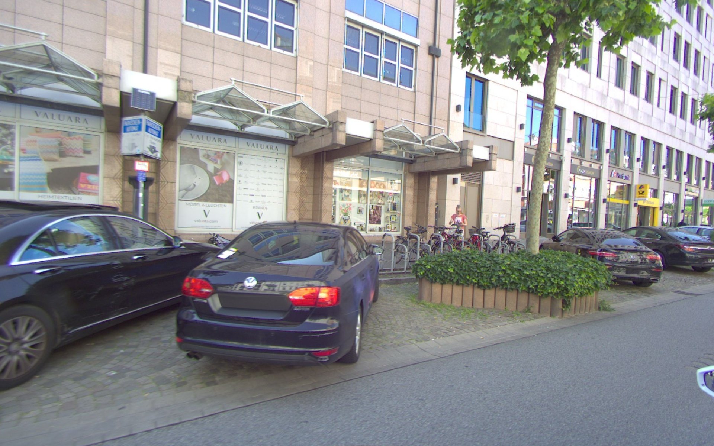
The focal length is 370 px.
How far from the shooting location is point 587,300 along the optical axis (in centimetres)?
692

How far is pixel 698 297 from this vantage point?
819 centimetres

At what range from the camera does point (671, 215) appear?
3348 cm

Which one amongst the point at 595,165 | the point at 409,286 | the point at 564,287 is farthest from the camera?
the point at 595,165

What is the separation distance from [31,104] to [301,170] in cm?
780

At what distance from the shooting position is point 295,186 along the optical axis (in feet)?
43.3

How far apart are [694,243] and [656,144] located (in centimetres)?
2399

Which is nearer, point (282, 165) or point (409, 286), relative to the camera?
point (409, 286)

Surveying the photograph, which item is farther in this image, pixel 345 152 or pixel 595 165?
pixel 595 165

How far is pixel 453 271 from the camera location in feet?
21.6

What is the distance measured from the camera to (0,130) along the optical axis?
30.0 feet

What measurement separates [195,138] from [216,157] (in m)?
0.81

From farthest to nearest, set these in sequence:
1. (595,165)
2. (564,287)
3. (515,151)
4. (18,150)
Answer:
(595,165) > (515,151) > (18,150) > (564,287)

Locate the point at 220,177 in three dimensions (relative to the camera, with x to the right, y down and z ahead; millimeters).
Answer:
(-4553, -1507, 12000)

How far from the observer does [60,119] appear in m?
9.66

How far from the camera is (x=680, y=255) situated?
40.3ft

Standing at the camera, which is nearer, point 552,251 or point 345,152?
point 552,251

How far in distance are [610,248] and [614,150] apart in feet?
72.2

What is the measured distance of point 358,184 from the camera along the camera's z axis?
15.5 m

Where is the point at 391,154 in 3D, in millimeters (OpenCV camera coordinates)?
(1307, -2817, 15140)

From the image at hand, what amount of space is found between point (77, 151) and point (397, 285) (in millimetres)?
9271

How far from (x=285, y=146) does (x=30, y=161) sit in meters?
6.95

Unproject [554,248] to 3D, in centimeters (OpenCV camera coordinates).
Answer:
(446, 50, 838)
